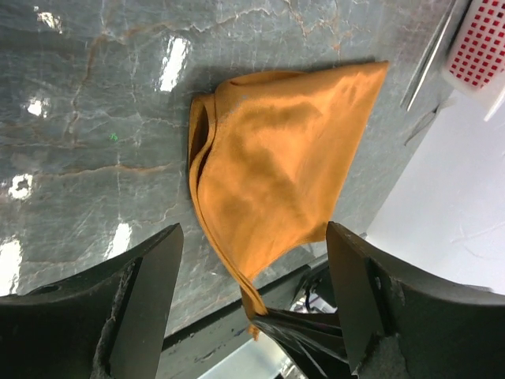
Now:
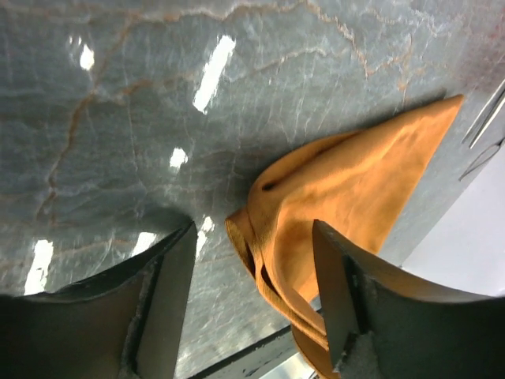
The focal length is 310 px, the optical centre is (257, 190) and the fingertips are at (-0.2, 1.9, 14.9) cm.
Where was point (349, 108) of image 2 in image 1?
[294, 63]
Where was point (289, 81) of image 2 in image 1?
[243, 35]
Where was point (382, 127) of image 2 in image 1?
[326, 72]
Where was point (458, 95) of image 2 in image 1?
[385, 61]
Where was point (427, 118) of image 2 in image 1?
[361, 74]
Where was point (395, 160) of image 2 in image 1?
[340, 112]
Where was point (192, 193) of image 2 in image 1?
[176, 128]
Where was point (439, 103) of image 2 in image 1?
[371, 64]
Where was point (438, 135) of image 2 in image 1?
[372, 94]
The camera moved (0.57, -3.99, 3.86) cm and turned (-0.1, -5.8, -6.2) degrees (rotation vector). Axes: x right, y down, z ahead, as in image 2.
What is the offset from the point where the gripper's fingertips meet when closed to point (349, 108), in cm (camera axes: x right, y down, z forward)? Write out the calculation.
Match in image 1: (294, 63)
Lens distortion: small
Corrected for the turn = (294, 63) rotated by (0.1, 5.8, 6.2) degrees = (340, 66)
Shift in y = 66 − 108 = -42 px
Pixels from centre = 66 − 190 = -124 px
Depth = (focal length × move down − pixels from centre × move ahead) / shift = (310 × (-3.99) − (-124) × 3.86) / (-42) = (-1236.9 − (-478.64)) / (-42) = -758.26 / (-42) = 18.1 cm
Right of the camera = (x − centre x) × depth / focal length = (349 − 257) × 18.1 / 310 = 5.4 cm
Down from the camera = (y − centre y) × depth / focal length = (108 − 190) × 18.1 / 310 = -4.8 cm
Offset = (right, down, depth) − fingertips = (5.4, -4.8, 18.1) − (-0.2, 1.9, 14.9) = (5.6, -6.7, 3.2) cm
Is that point where the fingertips would close? no
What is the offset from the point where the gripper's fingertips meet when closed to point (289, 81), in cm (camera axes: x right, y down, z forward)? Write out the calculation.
Match in image 1: (243, 35)
Lens distortion: small
Corrected for the turn = (243, 35) rotated by (0.1, 5.8, 6.2) degrees = (291, 35)
Shift in y = 35 − 81 = -46 px
Pixels from centre = 35 − 190 = -155 px
Depth = (focal length × move down − pixels from centre × move ahead) / shift = (310 × (-3.99) − (-155) × 3.86) / (-46) = (-1236.9 − (-598.3)) / (-46) = -638.6 / (-46) = 13.9 cm
Right of the camera = (x − centre x) × depth / focal length = (289 − 257) × 13.9 / 310 = 1.4 cm
Down from the camera = (y − centre y) × depth / focal length = (81 − 190) × 13.9 / 310 = -4.9 cm
Offset = (right, down, depth) − fingertips = (1.4, -4.9, 13.9) − (-0.2, 1.9, 14.9) = (1.6, -6.8, -1.0) cm
Is that point where the fingertips would close? no
